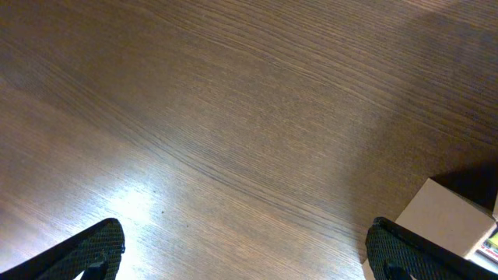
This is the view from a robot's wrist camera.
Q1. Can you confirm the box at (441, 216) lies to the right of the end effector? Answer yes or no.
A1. Yes

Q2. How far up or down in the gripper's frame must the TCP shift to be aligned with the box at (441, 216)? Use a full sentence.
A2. For the arm to point straight at the box at (441, 216), its up/down shift in the gripper's frame is 0.091 metres down.

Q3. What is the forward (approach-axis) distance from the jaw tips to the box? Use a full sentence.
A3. The box lies ahead of the gripper tips, along the gripper axis, by 0.105 metres.

